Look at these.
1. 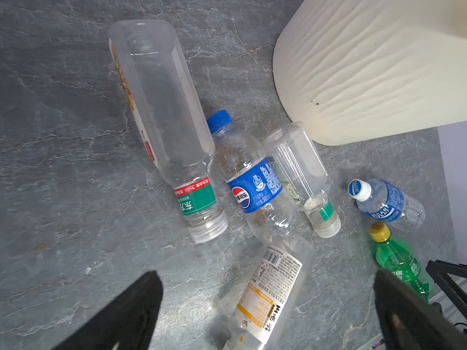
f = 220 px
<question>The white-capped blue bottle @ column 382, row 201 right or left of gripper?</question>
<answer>right</answer>
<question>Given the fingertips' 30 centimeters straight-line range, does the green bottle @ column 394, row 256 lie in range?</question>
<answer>No.</answer>
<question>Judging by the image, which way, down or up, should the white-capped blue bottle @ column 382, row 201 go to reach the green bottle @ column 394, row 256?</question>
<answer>down</answer>
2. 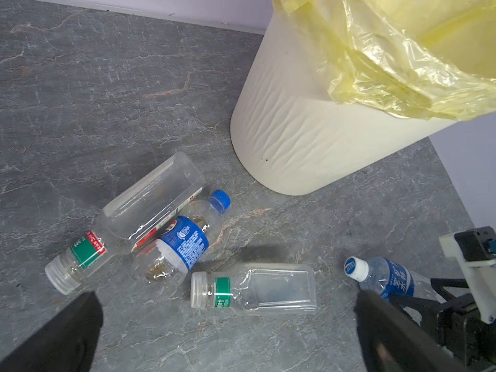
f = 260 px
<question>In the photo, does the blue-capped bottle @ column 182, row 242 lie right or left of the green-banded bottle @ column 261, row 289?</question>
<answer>left</answer>
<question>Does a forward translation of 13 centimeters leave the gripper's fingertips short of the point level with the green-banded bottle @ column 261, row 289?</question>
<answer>Yes.</answer>
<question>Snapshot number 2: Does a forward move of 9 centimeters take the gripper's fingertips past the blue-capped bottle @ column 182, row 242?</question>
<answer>No.</answer>
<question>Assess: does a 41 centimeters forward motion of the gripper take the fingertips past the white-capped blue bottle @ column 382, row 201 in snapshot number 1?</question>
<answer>Yes.</answer>
